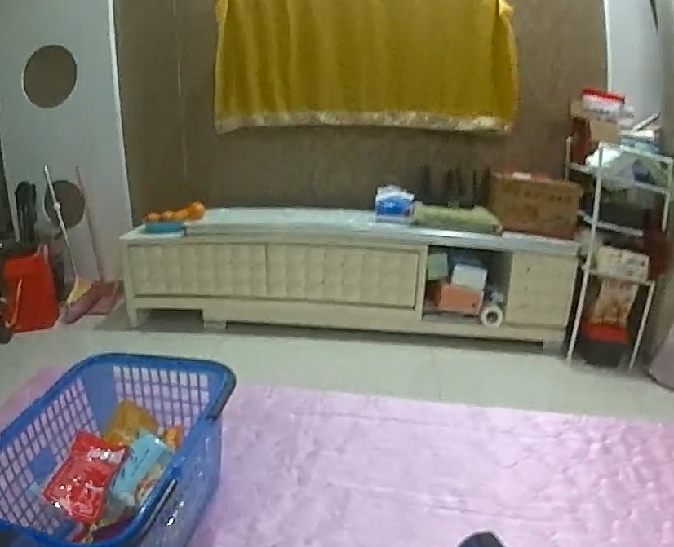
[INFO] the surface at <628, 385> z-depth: 161.0 centimeters.
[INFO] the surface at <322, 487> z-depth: 48.2 centimeters.
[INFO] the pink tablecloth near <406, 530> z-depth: 43.0 centimeters.
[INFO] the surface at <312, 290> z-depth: 180.8 centimeters.
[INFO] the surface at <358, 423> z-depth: 59.8 centimeters.
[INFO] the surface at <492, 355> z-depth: 175.8 centimeters.
